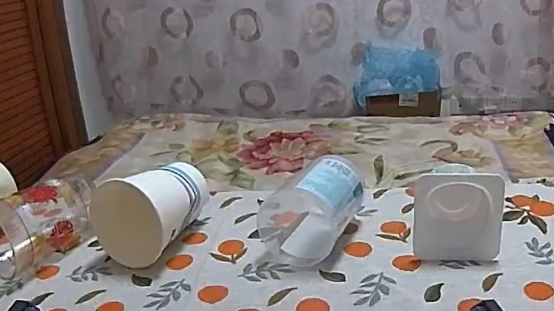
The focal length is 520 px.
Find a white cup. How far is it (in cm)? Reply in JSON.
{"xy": [139, 214], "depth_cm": 36.6}
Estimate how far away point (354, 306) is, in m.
0.310
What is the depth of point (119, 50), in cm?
239.1
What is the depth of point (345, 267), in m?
0.354
